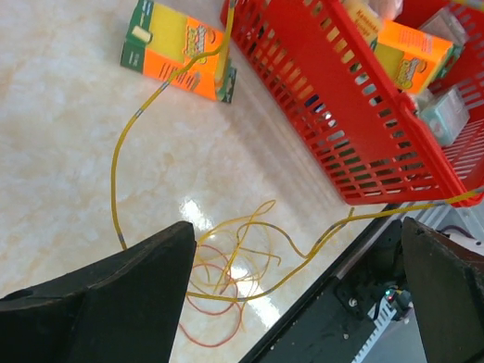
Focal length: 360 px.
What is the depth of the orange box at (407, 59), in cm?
55.3
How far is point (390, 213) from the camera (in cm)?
66.3
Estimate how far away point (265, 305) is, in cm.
51.8
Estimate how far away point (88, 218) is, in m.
0.431
